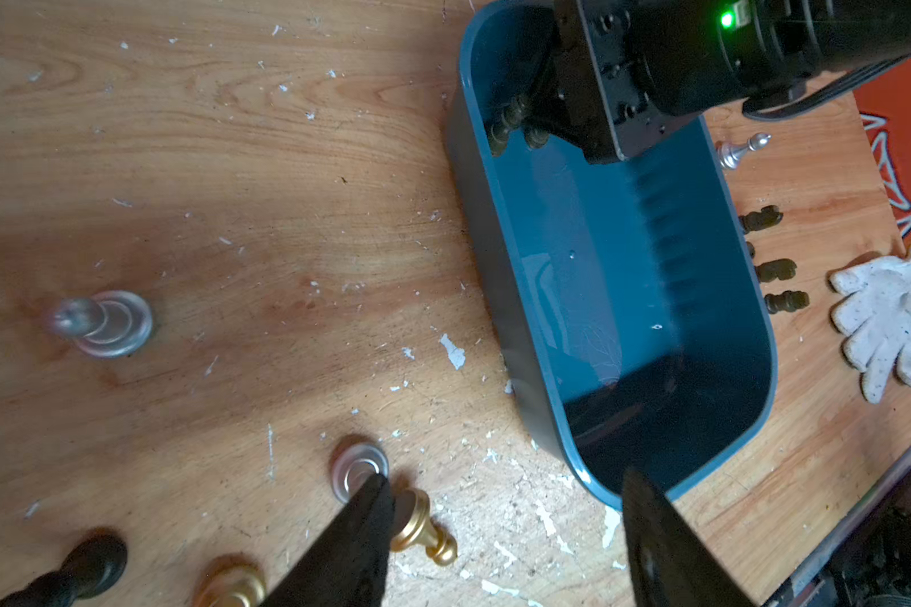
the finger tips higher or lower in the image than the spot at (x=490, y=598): Higher.
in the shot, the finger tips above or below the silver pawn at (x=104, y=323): Below.
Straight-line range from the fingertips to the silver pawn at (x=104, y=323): 5.9in.
